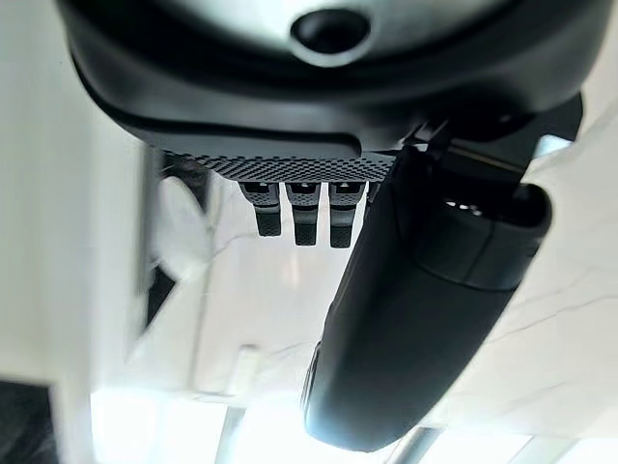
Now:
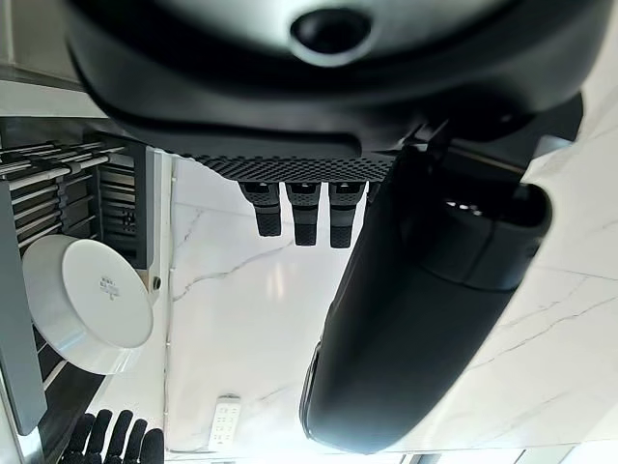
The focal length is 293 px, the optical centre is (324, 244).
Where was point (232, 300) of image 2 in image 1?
[263, 257]
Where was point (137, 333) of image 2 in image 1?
[198, 252]
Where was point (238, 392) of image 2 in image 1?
[258, 342]
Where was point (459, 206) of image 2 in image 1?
on the gripper
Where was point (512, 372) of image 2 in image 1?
[516, 354]
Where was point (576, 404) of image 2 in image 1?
[578, 395]
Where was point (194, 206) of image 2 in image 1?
hidden
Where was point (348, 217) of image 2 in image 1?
on the gripper
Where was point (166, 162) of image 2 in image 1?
hidden
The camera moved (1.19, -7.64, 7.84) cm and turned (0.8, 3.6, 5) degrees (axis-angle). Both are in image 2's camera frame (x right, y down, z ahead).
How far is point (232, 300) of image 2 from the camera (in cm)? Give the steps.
Match in image 1: (263, 257)
Lens distortion: small
With the camera's turn undone = (263, 257) rotated by (-0.8, -3.6, -5) degrees = (245, 267)
Disparity in y = 267 - 300 = -33 px
Pixels from centre = 267 - 244 = 23 px
Depth = (focal length * move down - pixels from centre * move ahead) / disparity = (293 * (-7.64) - 23 * 7.84) / (-33) = (-2238.52 - 180.32) / (-33) = -2418.84 / (-33) = 73.3 cm
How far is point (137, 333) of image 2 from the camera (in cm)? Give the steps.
Match in image 1: (198, 252)
Lens distortion: small
With the camera's turn undone = (198, 252) rotated by (-0.8, -3.6, -5) degrees = (177, 268)
Disparity in y = 268 - 333 = -65 px
Pixels from centre = 268 - 244 = 24 px
Depth = (focal length * move down - pixels from centre * move ahead) / disparity = (293 * (-7.64) - 24 * 7.84) / (-65) = (-2238.52 - 188.16) / (-65) = -2426.68 / (-65) = 37.3 cm
